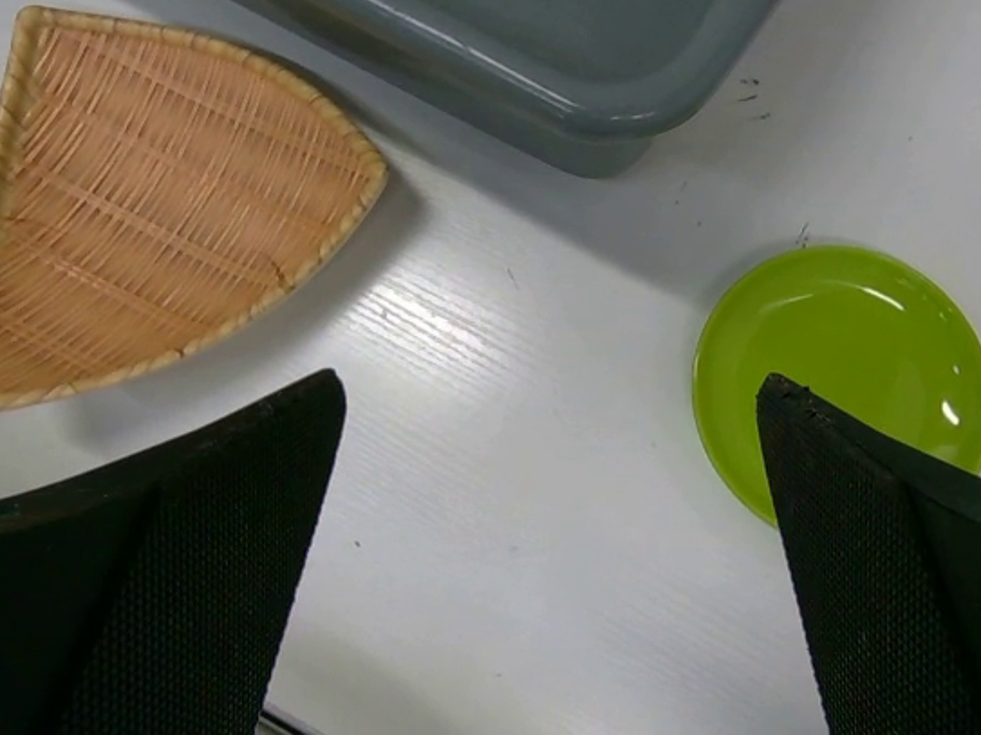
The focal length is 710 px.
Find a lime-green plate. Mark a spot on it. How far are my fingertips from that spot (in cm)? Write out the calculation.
Where the fingertips would meet: pixel (548, 387), depth ≈ 14.9 cm
Lime-green plate: pixel (842, 320), depth ≈ 36.8 cm
Forward = object depth - fingertip depth = 36.8 - 14.9 = 21.9 cm
Right of the fingertips ≈ 14.5 cm
Down from the fingertips ≈ -0.7 cm
Total distance = √(forward² + right² + down²) = √(21.9² + 14.5² + (-0.7)²) = 26.3 cm
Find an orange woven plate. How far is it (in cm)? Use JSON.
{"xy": [172, 179], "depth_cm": 39.2}
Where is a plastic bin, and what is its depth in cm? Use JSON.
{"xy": [569, 8], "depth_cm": 41.4}
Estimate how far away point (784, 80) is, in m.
0.407
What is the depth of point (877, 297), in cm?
36.9
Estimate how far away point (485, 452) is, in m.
0.364
